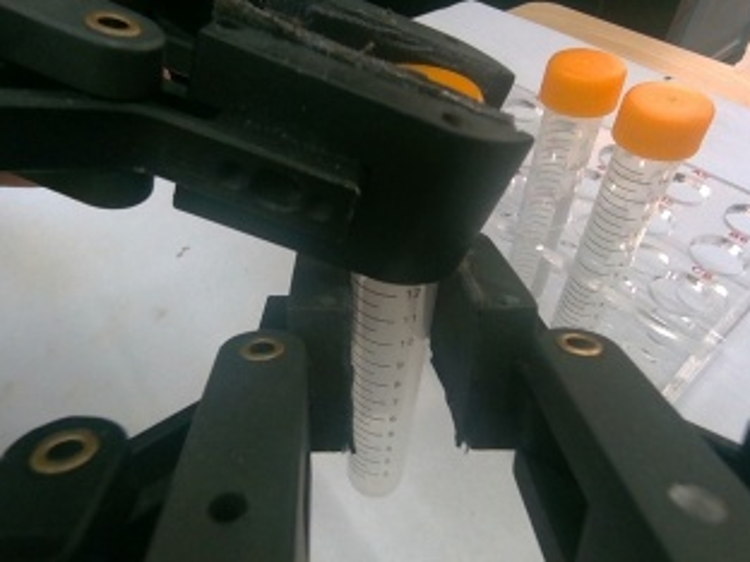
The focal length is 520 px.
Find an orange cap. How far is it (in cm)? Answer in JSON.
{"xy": [667, 111], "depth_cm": 12.5}
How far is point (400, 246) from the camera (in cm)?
6.7
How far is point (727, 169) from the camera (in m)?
0.308
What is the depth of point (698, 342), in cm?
14.0
